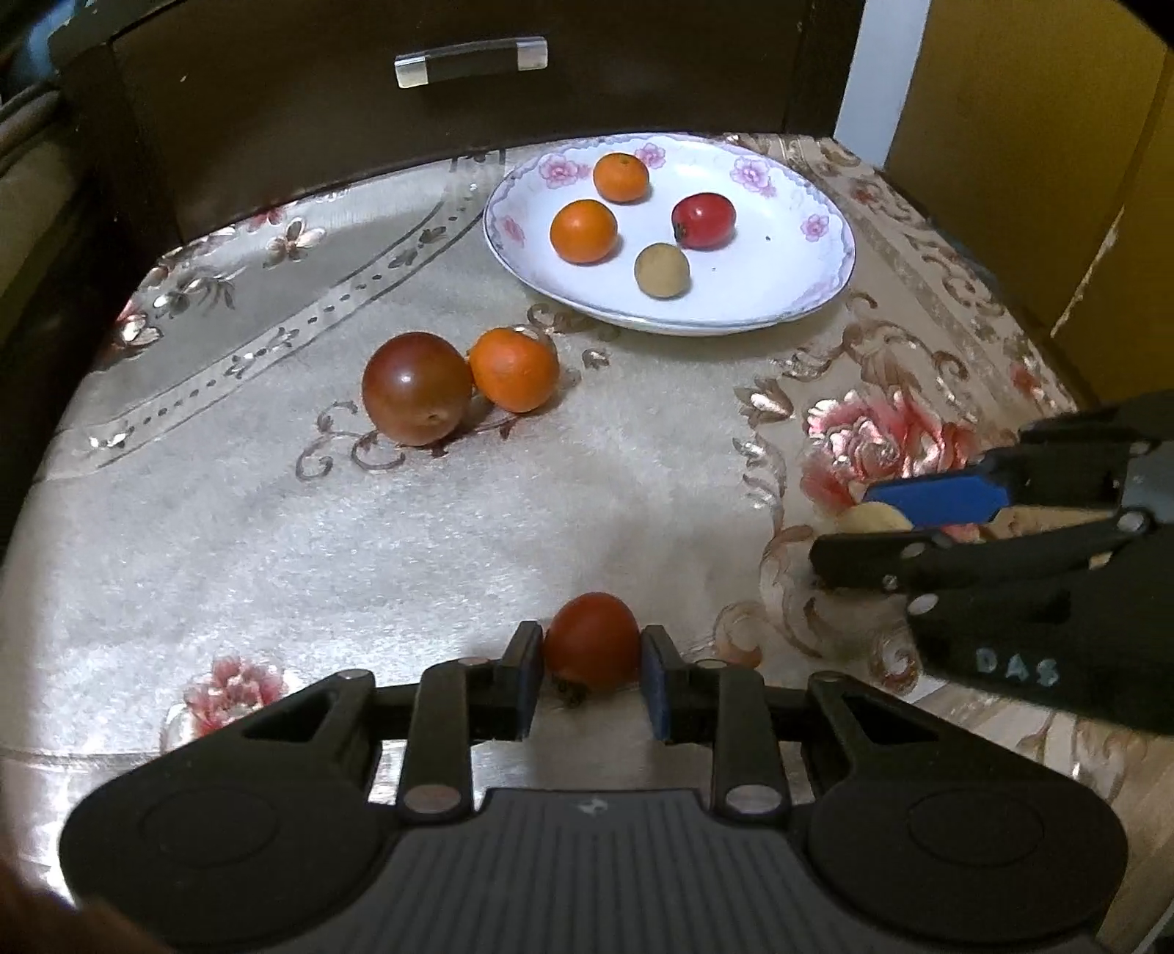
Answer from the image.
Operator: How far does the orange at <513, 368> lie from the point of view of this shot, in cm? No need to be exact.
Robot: 19 centimeters
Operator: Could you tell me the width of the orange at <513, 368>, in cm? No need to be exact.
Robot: 3 centimeters
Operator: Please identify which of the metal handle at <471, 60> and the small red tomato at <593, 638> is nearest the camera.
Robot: the small red tomato
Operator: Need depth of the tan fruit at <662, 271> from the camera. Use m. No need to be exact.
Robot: 0.22 meters
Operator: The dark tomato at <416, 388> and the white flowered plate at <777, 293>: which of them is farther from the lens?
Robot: the white flowered plate
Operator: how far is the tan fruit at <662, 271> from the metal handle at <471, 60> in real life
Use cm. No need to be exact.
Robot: 18 centimeters
